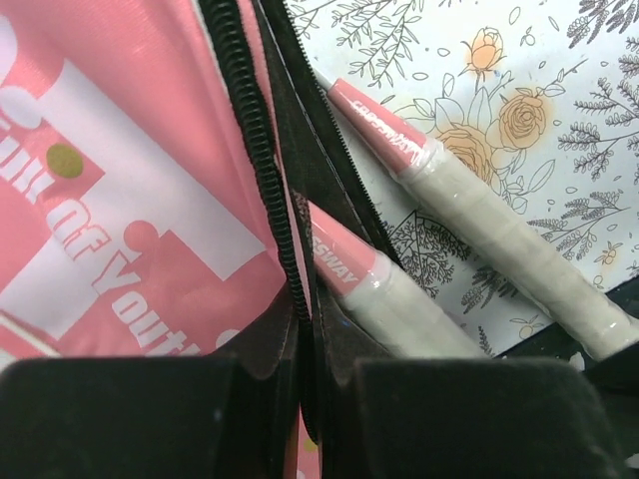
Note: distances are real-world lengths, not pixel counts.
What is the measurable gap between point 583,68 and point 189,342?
0.233 metres

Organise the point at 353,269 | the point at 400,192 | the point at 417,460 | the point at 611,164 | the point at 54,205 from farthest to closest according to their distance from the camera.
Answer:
the point at 611,164, the point at 400,192, the point at 54,205, the point at 353,269, the point at 417,460

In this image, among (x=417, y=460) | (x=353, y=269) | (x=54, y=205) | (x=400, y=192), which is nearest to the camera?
(x=417, y=460)

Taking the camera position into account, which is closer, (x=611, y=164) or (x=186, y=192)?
(x=186, y=192)

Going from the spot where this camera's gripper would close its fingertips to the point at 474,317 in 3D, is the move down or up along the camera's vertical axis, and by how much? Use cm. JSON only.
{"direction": "down", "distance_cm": 2.2}

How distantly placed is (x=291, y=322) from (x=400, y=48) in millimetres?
136

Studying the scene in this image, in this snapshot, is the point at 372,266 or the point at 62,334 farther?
the point at 62,334

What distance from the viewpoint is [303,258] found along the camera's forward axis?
117 mm

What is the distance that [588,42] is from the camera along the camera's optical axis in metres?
0.192

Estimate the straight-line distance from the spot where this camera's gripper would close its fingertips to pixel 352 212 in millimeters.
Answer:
47

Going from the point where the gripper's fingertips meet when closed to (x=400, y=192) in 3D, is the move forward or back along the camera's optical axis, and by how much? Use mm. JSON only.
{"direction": "forward", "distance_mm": 39}

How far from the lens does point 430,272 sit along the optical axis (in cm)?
20.0

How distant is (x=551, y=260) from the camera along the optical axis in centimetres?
18.4

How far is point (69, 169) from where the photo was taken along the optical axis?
6.02 inches

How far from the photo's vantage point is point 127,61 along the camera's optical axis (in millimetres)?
138

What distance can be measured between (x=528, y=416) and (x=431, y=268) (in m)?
0.174

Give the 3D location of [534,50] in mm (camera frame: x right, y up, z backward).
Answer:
(108, 93, -187)

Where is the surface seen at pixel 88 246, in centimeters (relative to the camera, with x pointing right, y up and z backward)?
(-9.2, -0.2, -16.1)

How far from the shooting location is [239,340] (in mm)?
89

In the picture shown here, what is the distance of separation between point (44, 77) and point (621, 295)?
308 mm

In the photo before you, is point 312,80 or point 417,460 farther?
point 312,80

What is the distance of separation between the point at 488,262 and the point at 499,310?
3.9 cm

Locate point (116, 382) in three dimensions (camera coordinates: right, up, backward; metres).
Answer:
(-0.016, -0.012, -0.032)

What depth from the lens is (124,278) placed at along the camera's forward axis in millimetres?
166

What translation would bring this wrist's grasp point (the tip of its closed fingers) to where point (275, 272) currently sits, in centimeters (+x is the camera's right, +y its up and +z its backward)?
(-1.4, 0.5, -1.7)

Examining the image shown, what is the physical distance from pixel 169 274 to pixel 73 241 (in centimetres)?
4.0

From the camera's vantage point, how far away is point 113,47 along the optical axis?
5.37 inches
